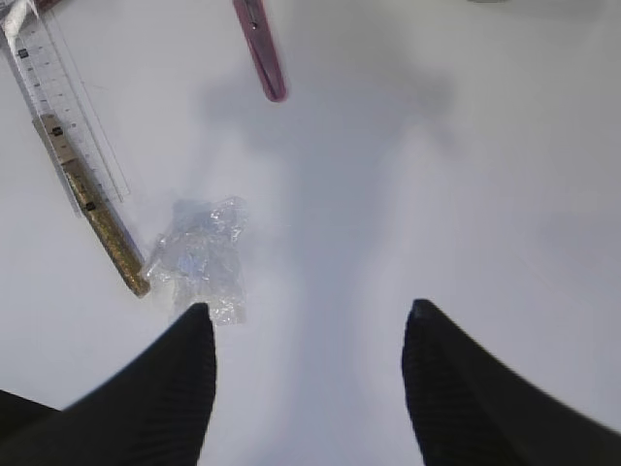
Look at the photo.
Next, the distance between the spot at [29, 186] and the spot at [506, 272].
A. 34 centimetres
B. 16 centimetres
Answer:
A.
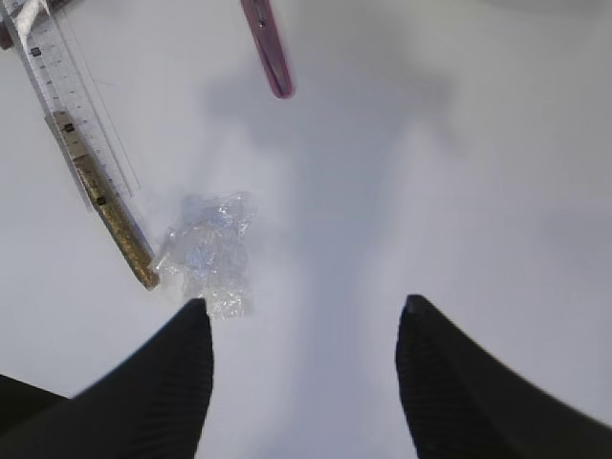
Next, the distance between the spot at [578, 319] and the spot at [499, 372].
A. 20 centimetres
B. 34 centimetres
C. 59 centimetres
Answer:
B.
